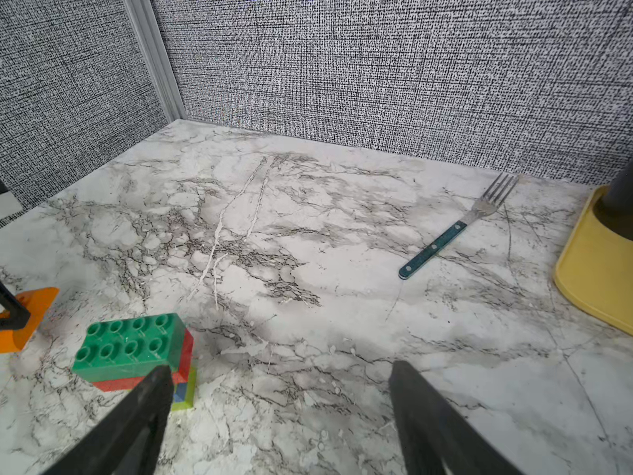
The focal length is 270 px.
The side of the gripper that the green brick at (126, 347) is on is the left.
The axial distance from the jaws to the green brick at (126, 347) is 6.2 cm.
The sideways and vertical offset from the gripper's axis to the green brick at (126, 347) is 10.2 cm to the left and 5.5 cm down.
